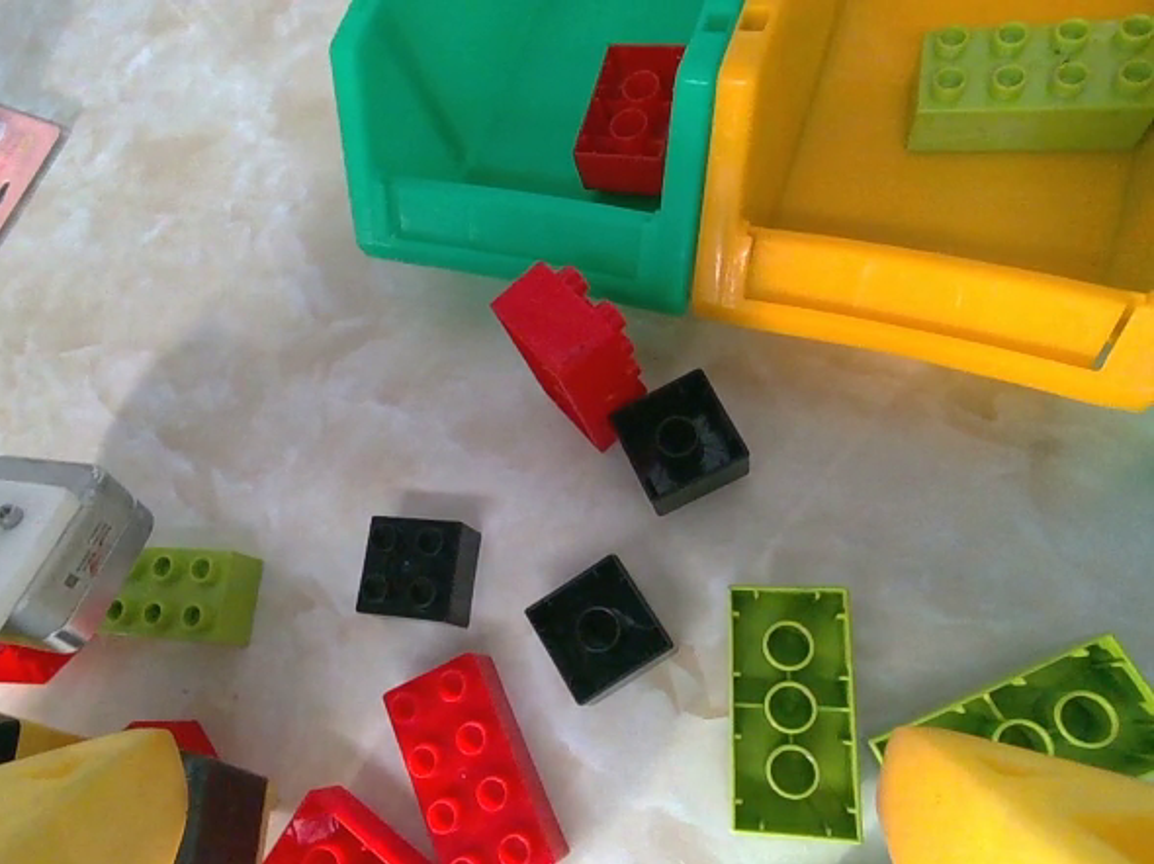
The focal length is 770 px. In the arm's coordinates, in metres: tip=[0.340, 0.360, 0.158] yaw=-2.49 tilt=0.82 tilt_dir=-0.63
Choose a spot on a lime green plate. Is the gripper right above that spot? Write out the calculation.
Lime green plate: at (1031, 88)
Where the gripper would land: (675, 746)
Gap right in the picture ≈ 0.121 m
Gap up in the picture ≈ 0.185 m
Picture right, in the arm's axes = (cos(yaw), sin(yaw)) = (cos(-2.49), sin(-2.49)) = (-0.795, -0.606)
Picture up, in the arm's axes = (-sin(yaw), cos(yaw)) = (0.606, -0.795)
Move = gap right * picture right + gap up * picture up = 0.121 * (-0.795, -0.606) + 0.185 * (0.606, -0.795) = (0.016, -0.220) m
Goal = tip + move = (0.340, 0.360) + (0.016, -0.220) = (0.356, 0.140) m
Distance to move = sqrt(0.016^2 + (-0.220)^2) = 0.221 m
Lined up (within 0.02 m)? 0.221 >= 0.02, so no
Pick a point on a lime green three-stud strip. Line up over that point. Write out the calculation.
Lime green three-stud strip: at (793, 708)
Where the gripper would land: (675, 746)
Gap right in the picture ≈ 0.034 m
Gap up in the picture ≈ 0.010 m
Picture right, in the arm's axes = (cos(yaw), sin(yaw)) = (cos(-2.49), sin(-2.49)) = (-0.795, -0.606)
Picture up, in the arm's axes = (-sin(yaw), cos(yaw)) = (0.606, -0.795)
Move = gap right * picture right + gap up * picture up = 0.034 * (-0.795, -0.606) + 0.010 * (0.606, -0.795) = (-0.021, -0.029) m
Goal = tip + move = (0.340, 0.360) + (-0.021, -0.029) = (0.319, 0.331) m
Distance to move = sqrt((-0.021)^2 + (-0.029)^2) = 0.036 m
Lined up before moving (within 0.02 m)? 0.036 >= 0.02, so no
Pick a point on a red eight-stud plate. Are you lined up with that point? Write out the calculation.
Red eight-stud plate: at (480, 747)
Where the gripper would land: (675, 746)
Gap right in the picture ≈ -0.053 m
Gap up in the picture ≈ 0.000 m
Picture right, in the arm's axes = (cos(yaw), sin(yaw)) = (cos(-2.49), sin(-2.49)) = (-0.795, -0.606)
Picture up, in the arm's axes = (-sin(yaw), cos(yaw)) = (0.606, -0.795)
Move = gap right * picture right + gap up * picture up = -0.053 * (-0.795, -0.606) + 0.000 * (0.606, -0.795) = (0.042, 0.032) m
Goal = tip + move = (0.340, 0.360) + (0.042, 0.032) = (0.382, 0.392) m
Distance to move = sqrt(0.042^2 + 0.032^2) = 0.053 m
Lined up (within 0.02 m)? 0.053 >= 0.02, so no
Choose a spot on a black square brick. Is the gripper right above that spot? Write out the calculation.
Black square brick: at (681, 440)
Where the gripper would land: (675, 746)
Gap right in the picture ≈ 0.010 m
Gap up in the picture ≈ 0.086 m
Picture right, in the arm's axes = (cos(yaw), sin(yaw)) = (cos(-2.49), sin(-2.49)) = (-0.795, -0.606)
Picture up, in the arm's axes = (-sin(yaw), cos(yaw)) = (0.606, -0.795)
Move = gap right * picture right + gap up * picture up = 0.010 * (-0.795, -0.606) + 0.086 * (0.606, -0.795) = (0.044, -0.074) m
Goal = tip + move = (0.340, 0.360) + (0.044, -0.074) = (0.384, 0.286) m
Distance to move = sqrt(0.044^2 + (-0.074)^2) = 0.086 m
Lined up (within 0.02 m)? 0.086 >= 0.02, so no
